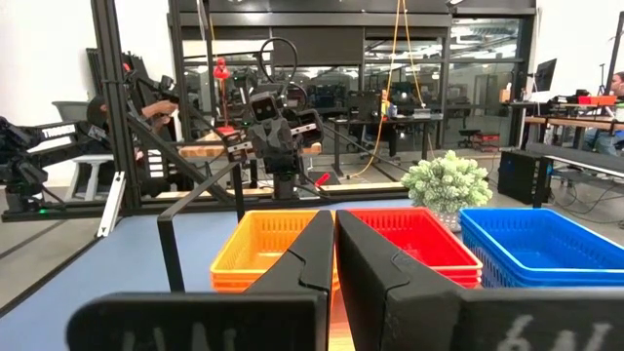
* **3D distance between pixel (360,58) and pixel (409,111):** 0.99 m.
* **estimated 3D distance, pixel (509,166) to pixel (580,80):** 1.34 m.
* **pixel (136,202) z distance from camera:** 0.73 m.
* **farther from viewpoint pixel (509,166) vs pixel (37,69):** Pixel (509,166).
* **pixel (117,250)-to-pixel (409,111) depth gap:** 3.71 m.
